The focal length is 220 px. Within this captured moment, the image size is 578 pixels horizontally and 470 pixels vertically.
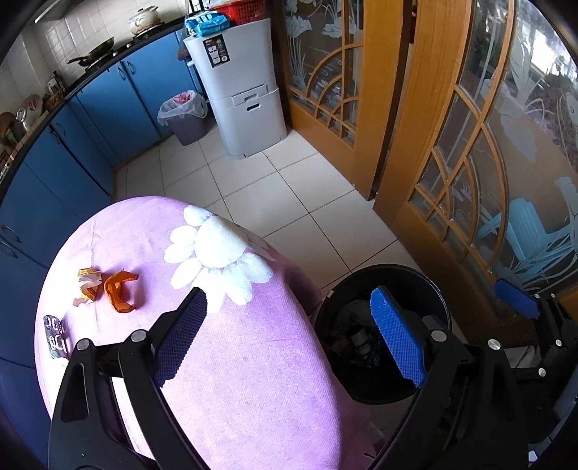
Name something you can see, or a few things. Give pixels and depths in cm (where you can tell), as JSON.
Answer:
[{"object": "dark printed packet", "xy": [54, 336]}, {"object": "grey lined bin", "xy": [185, 119], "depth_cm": 109.3}, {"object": "torn yellow-white wrapper", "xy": [87, 286]}, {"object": "pink-clothed table", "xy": [224, 362], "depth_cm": 15.6}, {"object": "orange wrapper", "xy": [115, 293], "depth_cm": 17.3}]

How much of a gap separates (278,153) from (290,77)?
15.60 inches

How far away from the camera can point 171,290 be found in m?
0.192

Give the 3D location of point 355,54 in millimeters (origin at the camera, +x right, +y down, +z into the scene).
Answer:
(200, -524, 480)

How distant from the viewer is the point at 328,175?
98.2 cm

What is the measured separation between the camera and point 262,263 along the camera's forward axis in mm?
196

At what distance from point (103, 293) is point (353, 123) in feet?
2.723

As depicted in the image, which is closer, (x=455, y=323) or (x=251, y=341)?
(x=251, y=341)

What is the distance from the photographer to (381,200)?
774 millimetres

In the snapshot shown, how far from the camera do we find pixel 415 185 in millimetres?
572

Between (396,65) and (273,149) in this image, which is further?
(273,149)

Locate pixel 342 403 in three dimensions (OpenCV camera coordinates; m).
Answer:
(0.043, 0.136, 0.134)

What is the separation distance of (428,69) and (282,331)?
1.808 feet

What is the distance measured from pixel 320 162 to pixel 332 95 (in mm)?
362

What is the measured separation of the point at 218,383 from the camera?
14.8 centimetres

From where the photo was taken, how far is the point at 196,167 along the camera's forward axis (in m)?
1.127

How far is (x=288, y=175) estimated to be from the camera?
1009 millimetres

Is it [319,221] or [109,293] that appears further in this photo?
[319,221]
